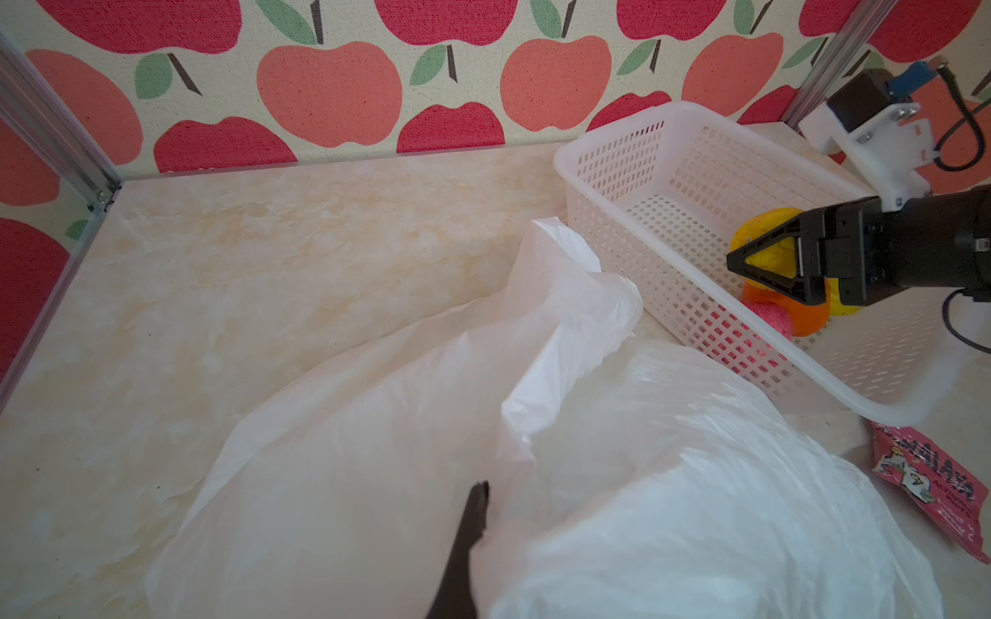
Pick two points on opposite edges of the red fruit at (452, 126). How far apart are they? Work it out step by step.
Actual size ≈ 16.4 cm
Opposite edges: (401, 130), (500, 123)
Size in pixels = sqrt((500 - 401)^2 + (130 - 123)^2) = 99 px
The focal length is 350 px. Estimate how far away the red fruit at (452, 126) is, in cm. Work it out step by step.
Depth = focal length * actual size / size in pixels = 350 * 16.4 / 99 = 58.0 cm
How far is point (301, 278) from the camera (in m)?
0.40
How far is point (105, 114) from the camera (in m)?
0.45
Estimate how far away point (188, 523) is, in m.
0.24
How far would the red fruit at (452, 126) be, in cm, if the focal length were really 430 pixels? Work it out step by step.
Depth = focal length * actual size / size in pixels = 430 * 16.4 / 99 = 71.2 cm
